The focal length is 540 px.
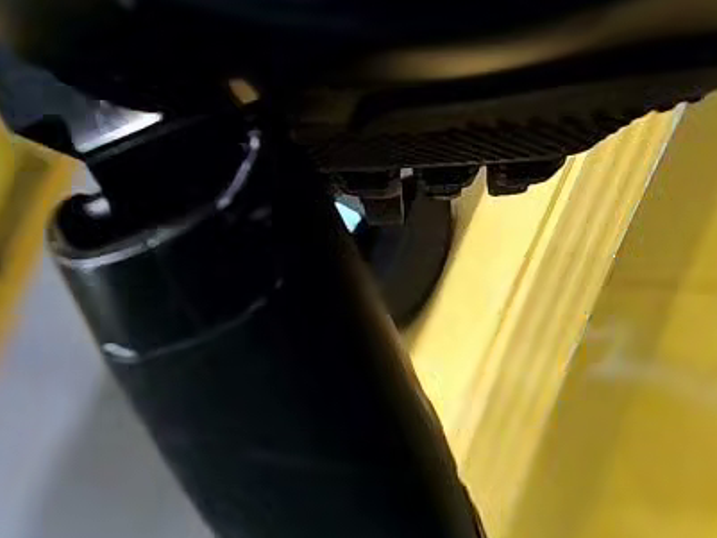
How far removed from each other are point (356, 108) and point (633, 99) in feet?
0.101

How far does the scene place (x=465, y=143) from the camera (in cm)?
7.3

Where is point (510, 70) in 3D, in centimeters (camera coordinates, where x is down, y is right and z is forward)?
(-2.1, 1.6, 5.8)

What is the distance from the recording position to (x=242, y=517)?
7.2 centimetres

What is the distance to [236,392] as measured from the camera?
0.065 meters

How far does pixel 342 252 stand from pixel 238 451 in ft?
0.094

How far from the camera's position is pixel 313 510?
7.1cm

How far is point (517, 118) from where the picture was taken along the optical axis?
0.067 metres

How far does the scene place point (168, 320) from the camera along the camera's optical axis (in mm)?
62

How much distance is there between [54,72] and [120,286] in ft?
0.075

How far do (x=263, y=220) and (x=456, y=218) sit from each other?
0.373m

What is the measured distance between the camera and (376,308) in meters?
0.075

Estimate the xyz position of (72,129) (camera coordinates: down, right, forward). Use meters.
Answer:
(-0.015, -0.031, 0.061)

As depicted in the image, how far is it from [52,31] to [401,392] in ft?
0.187

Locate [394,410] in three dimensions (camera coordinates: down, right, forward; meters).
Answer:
(0.020, 0.005, 0.074)

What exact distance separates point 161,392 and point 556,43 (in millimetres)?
59

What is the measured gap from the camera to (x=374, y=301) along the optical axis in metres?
0.075

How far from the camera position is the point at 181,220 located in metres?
0.060
